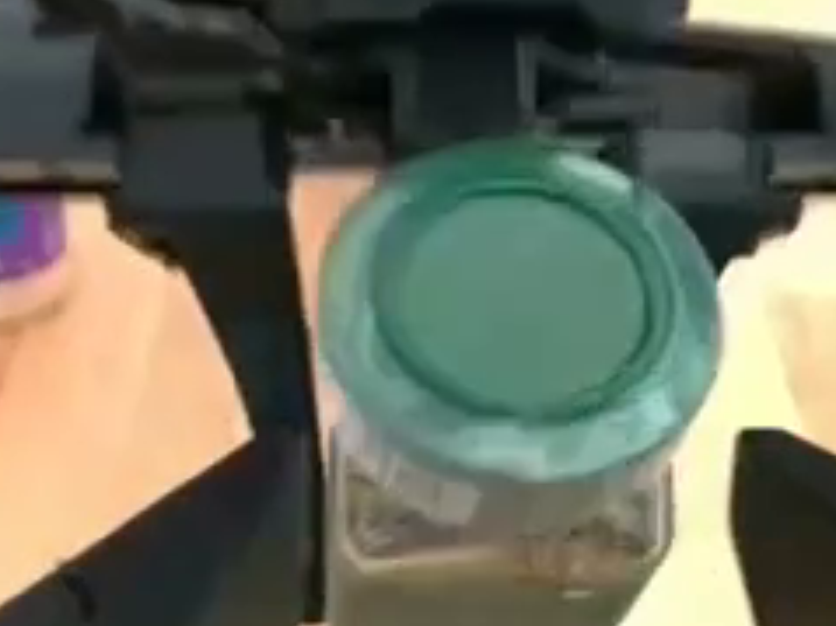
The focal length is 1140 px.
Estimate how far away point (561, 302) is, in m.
0.12
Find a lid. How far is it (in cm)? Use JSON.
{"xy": [515, 295], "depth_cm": 12.1}
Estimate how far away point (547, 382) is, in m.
0.12
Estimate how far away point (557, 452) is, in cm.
11.3
